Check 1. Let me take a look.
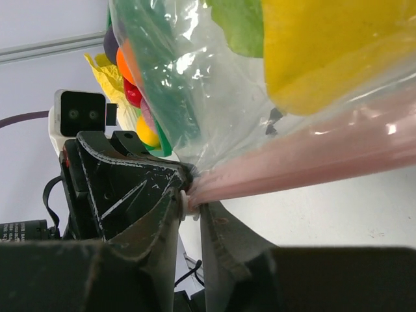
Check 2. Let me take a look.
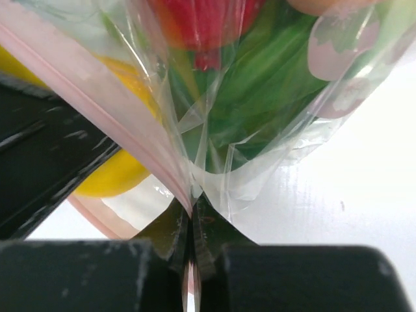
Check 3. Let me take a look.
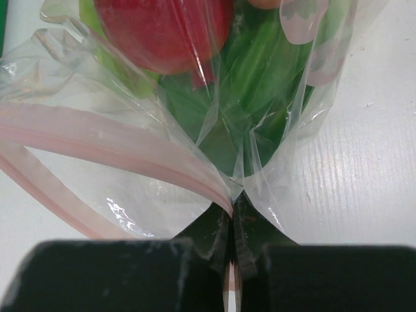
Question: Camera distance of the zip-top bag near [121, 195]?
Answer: The image puts the zip-top bag near [121, 195] at a depth of 9.8 inches.

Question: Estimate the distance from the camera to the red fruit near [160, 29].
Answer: The image puts the red fruit near [160, 29] at a depth of 7.6 inches.

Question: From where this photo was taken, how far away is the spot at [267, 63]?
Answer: The camera's distance to the spot at [267, 63] comes out to 8.0 inches.

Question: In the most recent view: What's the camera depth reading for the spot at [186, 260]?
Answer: The spot at [186, 260] appears at a camera distance of 1.3 inches.

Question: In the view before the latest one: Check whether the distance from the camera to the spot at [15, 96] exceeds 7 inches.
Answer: no

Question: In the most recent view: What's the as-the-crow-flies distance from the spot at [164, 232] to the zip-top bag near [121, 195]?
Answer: distance from the spot at [164, 232] to the zip-top bag near [121, 195] is roughly 1.9 inches

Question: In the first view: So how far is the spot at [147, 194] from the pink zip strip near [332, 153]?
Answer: Straight-line distance, the spot at [147, 194] to the pink zip strip near [332, 153]: 4.6 inches.

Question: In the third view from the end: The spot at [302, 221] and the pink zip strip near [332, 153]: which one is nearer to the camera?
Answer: Between the spot at [302, 221] and the pink zip strip near [332, 153], the one more in the foreground is the pink zip strip near [332, 153].

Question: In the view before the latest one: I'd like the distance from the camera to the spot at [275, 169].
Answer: The spot at [275, 169] is at a depth of 8.1 inches.

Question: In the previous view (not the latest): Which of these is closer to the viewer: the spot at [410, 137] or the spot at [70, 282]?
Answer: The spot at [410, 137] and the spot at [70, 282] differ in depth, and the closer of them is the spot at [70, 282].

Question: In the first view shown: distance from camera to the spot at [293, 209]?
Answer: The camera sees the spot at [293, 209] at a depth of 10.1 inches.

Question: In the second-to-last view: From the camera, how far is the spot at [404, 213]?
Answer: The image puts the spot at [404, 213] at a depth of 7.5 inches.

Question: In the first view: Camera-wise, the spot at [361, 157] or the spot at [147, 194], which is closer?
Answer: Between the spot at [361, 157] and the spot at [147, 194], the lens is nearest to the spot at [361, 157].

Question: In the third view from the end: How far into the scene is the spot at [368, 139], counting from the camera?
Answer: The estimated depth of the spot at [368, 139] from the camera is 3.3 inches.

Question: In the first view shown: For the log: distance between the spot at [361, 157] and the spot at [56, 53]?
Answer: The Euclidean distance from the spot at [361, 157] to the spot at [56, 53] measures 38.9 inches.

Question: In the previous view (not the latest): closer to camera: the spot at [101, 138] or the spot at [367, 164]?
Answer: Of the spot at [101, 138] and the spot at [367, 164], the camera is closer to the spot at [101, 138].

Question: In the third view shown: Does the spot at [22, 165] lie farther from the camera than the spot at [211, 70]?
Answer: yes

